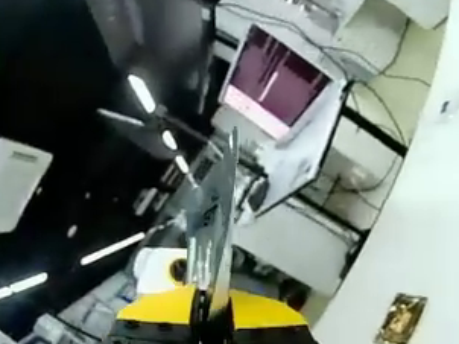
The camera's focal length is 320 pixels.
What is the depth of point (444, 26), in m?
2.08
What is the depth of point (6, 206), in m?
2.53
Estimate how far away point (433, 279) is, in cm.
24.5
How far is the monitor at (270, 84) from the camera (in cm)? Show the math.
Real size ≈ 21.6 cm
Opposite edges: (235, 60), (307, 110)
Size in pixels = sqrt((307 - 235)^2 + (110 - 60)^2) = 88 px
Depth = focal length * real size / size in pixels = 320 * 21.6 / 88 = 78.5 cm
